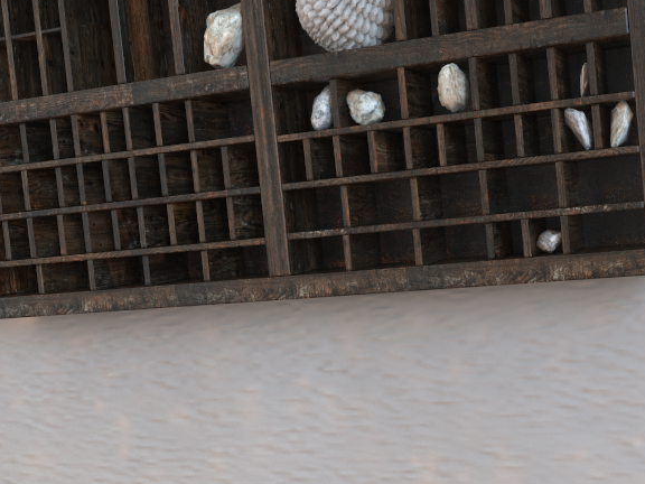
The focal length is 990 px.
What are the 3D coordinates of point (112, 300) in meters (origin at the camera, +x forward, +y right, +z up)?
(0.66, -0.13, -0.04)

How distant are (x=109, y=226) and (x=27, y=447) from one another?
0.64 ft

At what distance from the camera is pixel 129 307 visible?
652 mm

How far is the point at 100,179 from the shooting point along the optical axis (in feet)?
2.21

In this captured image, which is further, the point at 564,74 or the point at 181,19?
the point at 181,19

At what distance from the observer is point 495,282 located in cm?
55

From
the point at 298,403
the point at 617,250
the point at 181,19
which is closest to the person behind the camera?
the point at 617,250

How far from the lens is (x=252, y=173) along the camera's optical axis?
65cm

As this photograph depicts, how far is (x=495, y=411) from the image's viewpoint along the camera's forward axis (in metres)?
0.61

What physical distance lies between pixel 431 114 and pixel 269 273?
0.14m

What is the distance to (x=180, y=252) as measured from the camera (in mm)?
684

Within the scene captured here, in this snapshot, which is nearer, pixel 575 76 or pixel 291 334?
pixel 575 76

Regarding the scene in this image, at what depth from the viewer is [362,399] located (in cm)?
65

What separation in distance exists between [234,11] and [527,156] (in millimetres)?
202

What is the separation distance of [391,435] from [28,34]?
1.15 ft

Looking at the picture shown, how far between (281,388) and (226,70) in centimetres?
21

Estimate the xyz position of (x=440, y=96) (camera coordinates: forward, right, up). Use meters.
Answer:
(0.56, 0.07, 0.08)

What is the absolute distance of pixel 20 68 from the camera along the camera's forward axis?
2.23 feet

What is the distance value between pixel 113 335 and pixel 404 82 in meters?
0.30

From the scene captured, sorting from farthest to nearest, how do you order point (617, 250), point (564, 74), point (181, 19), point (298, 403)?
point (298, 403), point (181, 19), point (564, 74), point (617, 250)

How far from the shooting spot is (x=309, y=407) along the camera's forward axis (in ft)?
2.18

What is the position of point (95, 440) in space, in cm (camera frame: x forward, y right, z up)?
(73, -16, -14)

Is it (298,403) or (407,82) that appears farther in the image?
(298,403)
